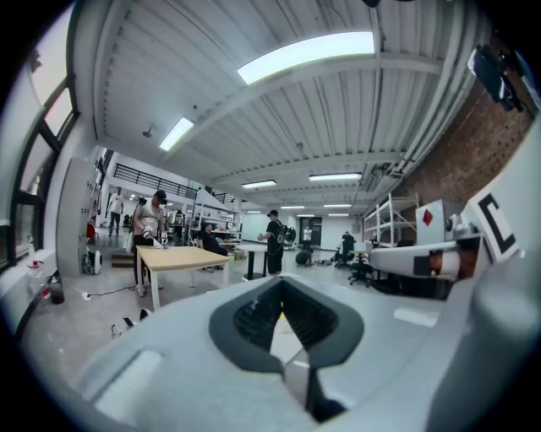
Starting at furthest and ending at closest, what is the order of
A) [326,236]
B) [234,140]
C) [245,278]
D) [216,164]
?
[326,236], [216,164], [245,278], [234,140]

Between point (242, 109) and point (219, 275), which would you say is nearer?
point (242, 109)

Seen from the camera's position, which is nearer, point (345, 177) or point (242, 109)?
point (242, 109)

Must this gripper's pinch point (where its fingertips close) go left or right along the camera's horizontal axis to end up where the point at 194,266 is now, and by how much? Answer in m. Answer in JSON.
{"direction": "left", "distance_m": 0.783}

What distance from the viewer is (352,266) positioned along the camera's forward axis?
2498 mm

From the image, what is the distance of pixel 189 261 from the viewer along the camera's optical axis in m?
1.059

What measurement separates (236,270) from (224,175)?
2691 mm

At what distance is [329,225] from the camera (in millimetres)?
4499

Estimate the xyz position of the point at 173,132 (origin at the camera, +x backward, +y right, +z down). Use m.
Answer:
(-1.328, -1.439, -1.163)

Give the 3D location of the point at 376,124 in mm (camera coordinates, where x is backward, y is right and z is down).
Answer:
(-1268, 1418, -1269)

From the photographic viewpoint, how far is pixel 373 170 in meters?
2.423

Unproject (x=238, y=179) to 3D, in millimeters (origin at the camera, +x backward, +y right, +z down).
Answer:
(-3366, -1008, -981)

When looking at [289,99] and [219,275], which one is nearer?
[289,99]

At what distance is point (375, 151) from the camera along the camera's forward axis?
1824 mm

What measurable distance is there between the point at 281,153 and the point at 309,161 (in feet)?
1.922

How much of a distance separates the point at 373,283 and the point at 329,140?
228.5cm

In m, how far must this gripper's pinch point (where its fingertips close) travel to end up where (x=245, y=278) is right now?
2.710

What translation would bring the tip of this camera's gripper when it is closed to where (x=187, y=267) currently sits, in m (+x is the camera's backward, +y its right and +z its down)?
(-0.873, -0.817, 0.431)

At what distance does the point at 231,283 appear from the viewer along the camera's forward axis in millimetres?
2138

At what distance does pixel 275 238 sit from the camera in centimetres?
218.2

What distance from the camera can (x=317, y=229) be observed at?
4785 mm

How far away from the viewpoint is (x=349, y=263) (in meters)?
3.526

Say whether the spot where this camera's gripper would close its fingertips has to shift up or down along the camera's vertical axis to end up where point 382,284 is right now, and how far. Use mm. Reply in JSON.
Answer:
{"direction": "down", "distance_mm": 887}

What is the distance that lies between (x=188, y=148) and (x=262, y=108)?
72.61 inches

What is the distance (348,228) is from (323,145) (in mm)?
3302

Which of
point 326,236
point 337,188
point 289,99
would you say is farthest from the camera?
point 326,236

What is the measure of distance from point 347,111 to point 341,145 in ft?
2.390
